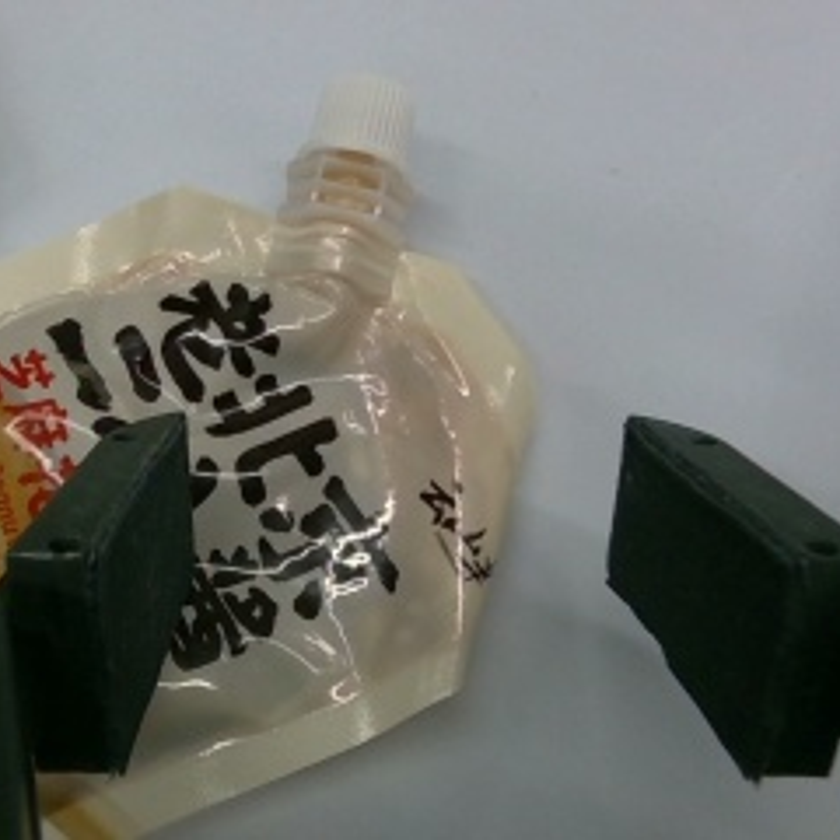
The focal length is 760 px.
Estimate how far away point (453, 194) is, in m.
0.148
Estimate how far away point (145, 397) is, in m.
0.118
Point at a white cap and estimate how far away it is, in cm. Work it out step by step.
Location: (362, 106)
Edge pixels: (317, 110), (410, 127)
Apparent size = sqrt((410 - 317)^2 + (127 - 110)^2) = 95 px
True size ≈ 1.8 cm
Distance = focal length * true size / apparent size = 760 * 1.8 / 95 = 14.4 cm
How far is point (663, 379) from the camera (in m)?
0.132
